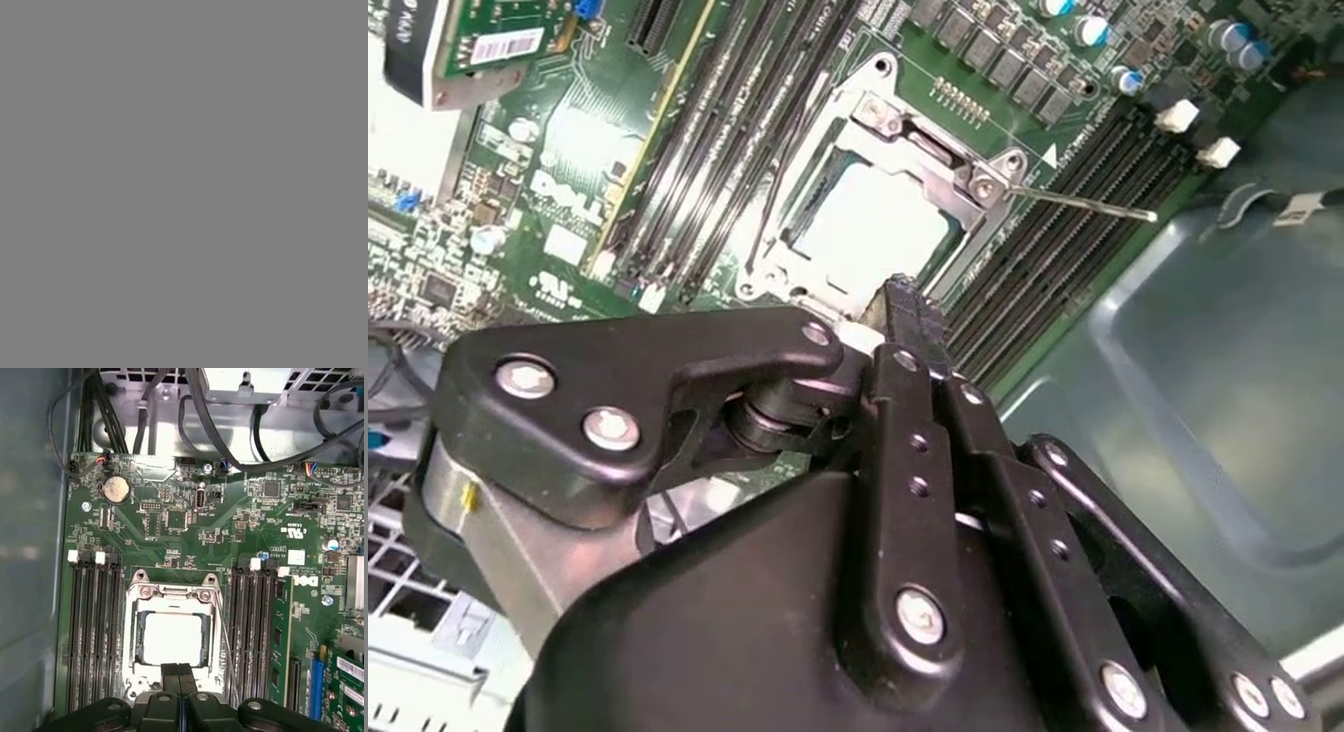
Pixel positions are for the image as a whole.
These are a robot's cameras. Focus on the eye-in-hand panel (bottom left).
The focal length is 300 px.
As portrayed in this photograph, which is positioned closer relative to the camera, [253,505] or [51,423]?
[51,423]

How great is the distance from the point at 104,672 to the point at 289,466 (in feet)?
0.719

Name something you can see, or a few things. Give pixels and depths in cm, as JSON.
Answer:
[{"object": "cpu", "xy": [172, 638], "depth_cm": 22.8}]

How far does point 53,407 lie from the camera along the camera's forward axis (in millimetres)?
197

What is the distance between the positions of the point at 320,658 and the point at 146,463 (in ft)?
0.665

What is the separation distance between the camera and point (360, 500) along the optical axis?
0.817ft

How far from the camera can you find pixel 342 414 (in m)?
0.266

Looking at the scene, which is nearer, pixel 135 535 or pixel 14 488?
pixel 14 488

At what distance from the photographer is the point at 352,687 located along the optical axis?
0.197 m

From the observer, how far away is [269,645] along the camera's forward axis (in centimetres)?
23.8

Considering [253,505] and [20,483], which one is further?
[253,505]

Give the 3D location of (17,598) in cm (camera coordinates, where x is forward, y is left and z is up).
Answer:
(16.7, 9.5, -2.8)

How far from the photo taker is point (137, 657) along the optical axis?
230 mm

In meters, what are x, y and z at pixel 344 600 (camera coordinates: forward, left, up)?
(0.246, -0.128, -0.041)

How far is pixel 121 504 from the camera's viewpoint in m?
0.237

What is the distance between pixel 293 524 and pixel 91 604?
0.565ft

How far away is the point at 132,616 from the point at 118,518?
0.078 metres

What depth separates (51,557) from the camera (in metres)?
0.216
